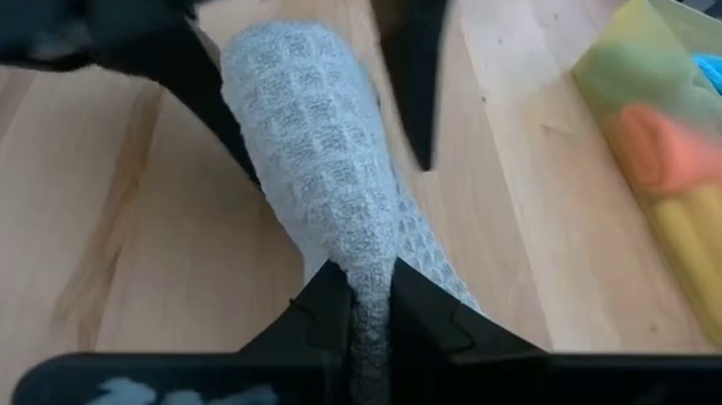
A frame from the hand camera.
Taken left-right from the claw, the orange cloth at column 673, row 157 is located 20 centimeters right.
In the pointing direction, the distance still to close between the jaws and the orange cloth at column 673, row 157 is 14 centimeters.
